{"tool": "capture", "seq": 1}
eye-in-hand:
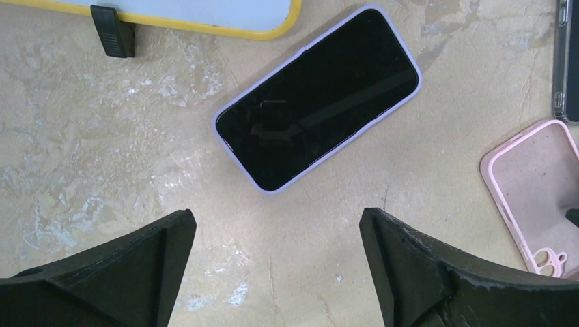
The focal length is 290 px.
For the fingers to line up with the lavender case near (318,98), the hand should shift 0.025 meters right.
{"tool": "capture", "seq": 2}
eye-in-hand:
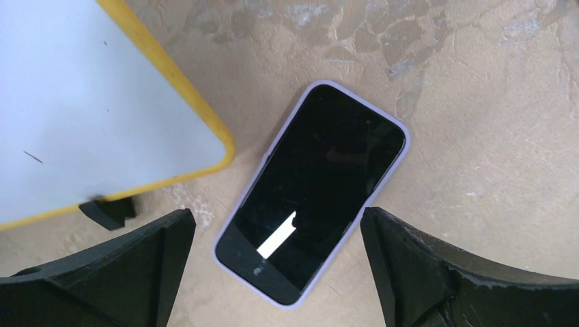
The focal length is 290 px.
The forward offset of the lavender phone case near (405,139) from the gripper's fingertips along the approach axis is 0.052 meters.
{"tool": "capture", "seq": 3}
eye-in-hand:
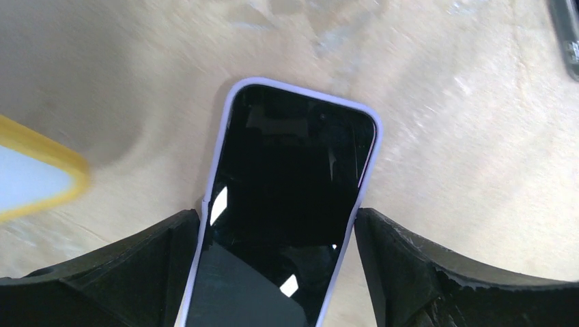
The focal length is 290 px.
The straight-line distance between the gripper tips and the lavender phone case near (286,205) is 0.008 meters.
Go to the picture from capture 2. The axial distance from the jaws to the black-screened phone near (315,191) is 0.037 meters.
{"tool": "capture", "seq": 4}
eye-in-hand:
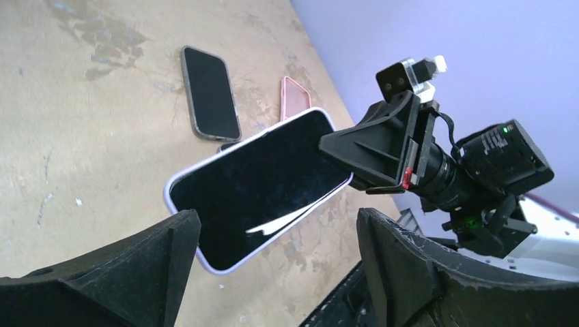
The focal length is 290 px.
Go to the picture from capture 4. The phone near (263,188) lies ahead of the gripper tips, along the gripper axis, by 0.052 meters.
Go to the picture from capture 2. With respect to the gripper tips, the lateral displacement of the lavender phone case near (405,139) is 0.077 meters right.
